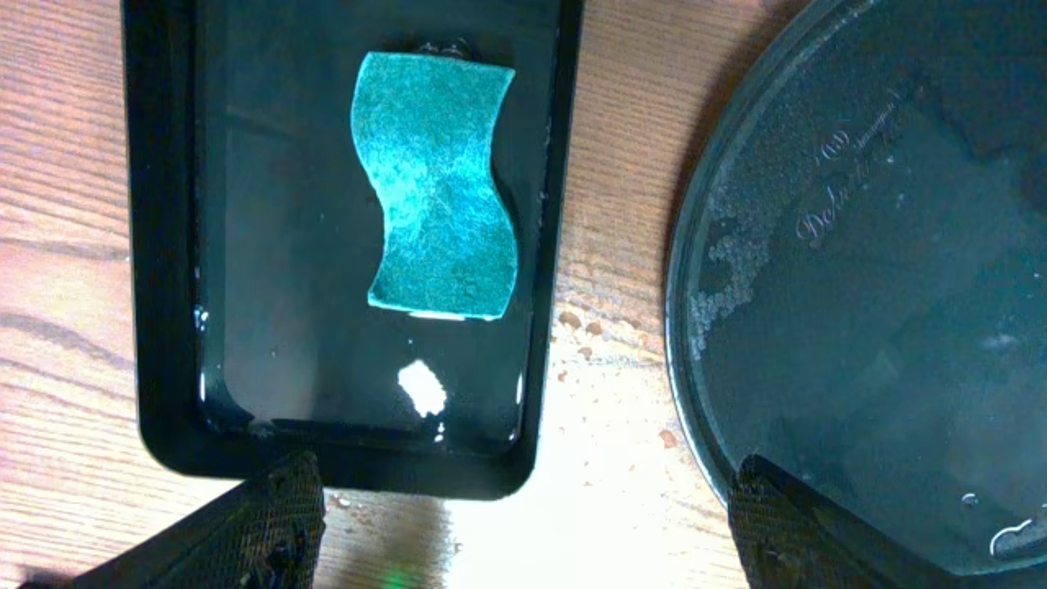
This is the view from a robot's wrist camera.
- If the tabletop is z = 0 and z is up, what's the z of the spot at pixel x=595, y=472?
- 0.0 cm
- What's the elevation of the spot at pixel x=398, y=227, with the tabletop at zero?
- 3.0 cm
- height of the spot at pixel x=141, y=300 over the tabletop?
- 3.7 cm
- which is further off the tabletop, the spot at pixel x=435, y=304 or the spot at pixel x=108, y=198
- the spot at pixel x=435, y=304
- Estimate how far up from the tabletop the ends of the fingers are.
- 18.6 cm
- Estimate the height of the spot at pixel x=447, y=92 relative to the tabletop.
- 3.3 cm
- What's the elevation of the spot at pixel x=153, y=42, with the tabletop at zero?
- 2.6 cm
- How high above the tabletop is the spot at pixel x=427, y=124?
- 3.2 cm
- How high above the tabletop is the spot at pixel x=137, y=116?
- 3.6 cm
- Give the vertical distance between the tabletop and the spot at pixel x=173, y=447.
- 3.2 cm
